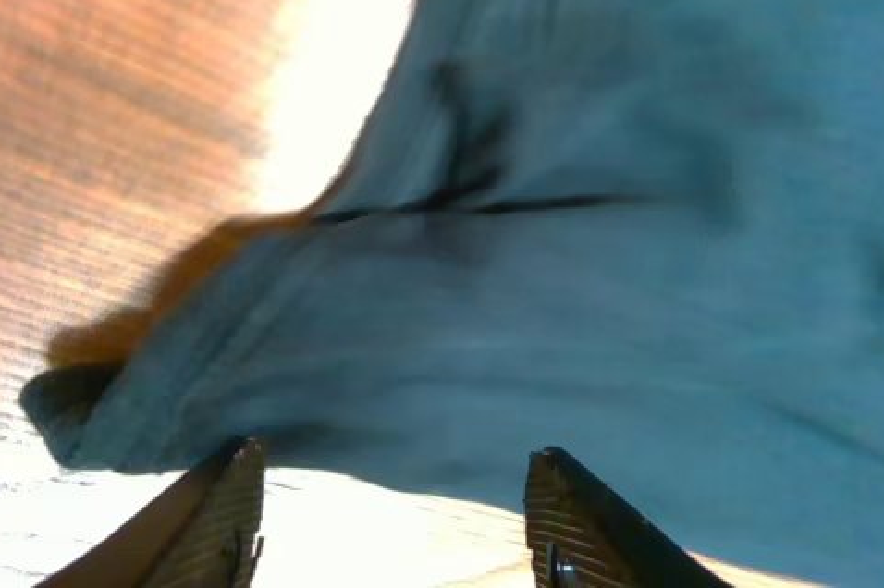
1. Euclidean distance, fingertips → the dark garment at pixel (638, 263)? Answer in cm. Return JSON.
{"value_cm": 10.6}
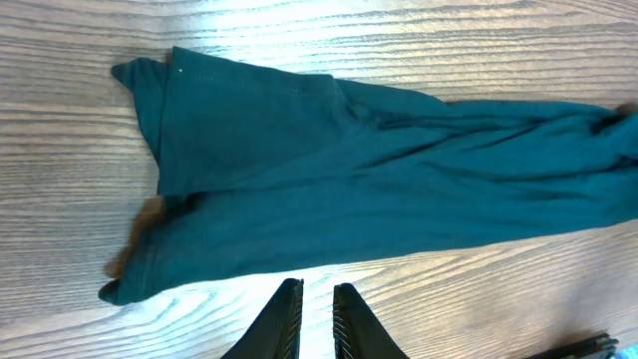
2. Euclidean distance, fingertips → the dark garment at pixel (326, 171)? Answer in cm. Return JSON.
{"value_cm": 18.8}
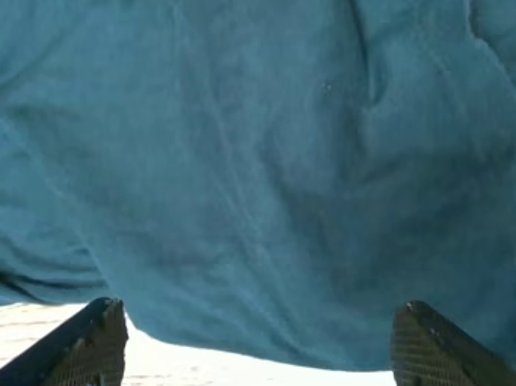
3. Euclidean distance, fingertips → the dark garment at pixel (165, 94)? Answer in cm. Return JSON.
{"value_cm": 15.0}
